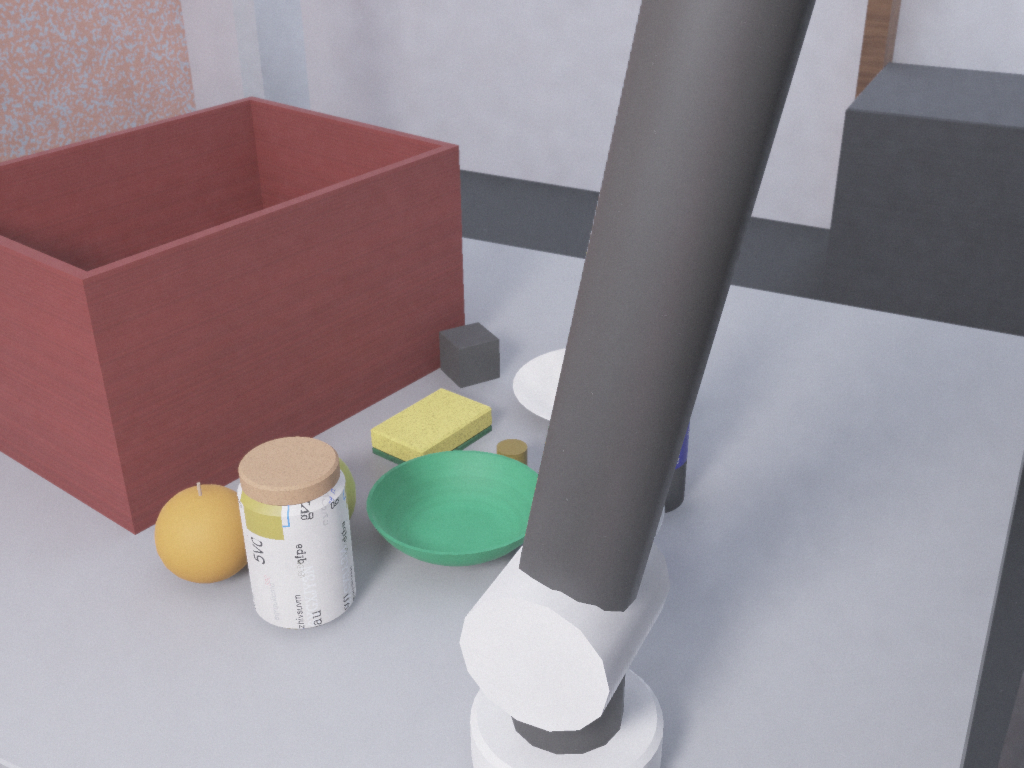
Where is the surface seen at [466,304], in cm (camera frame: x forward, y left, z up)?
(128.2, 5.1, 9.0)

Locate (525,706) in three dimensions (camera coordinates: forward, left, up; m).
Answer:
(0.626, -0.007, -0.177)

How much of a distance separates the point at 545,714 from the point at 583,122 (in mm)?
2962

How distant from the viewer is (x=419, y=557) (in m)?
0.833

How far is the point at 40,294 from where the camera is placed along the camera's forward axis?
0.848 meters

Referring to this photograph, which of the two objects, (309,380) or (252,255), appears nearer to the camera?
(252,255)

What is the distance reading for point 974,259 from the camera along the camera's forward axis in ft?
8.134

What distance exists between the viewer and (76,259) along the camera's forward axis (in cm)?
111.7

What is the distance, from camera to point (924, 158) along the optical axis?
243.4 cm

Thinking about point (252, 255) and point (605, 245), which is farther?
point (252, 255)

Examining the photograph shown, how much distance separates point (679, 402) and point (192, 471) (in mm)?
526

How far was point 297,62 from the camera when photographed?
7.683 ft

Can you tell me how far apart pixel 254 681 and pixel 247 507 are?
11.6cm

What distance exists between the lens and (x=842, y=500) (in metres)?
0.936

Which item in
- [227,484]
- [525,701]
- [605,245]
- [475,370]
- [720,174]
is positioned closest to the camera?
[720,174]

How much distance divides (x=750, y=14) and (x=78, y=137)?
3.648m

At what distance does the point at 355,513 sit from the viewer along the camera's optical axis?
0.927m
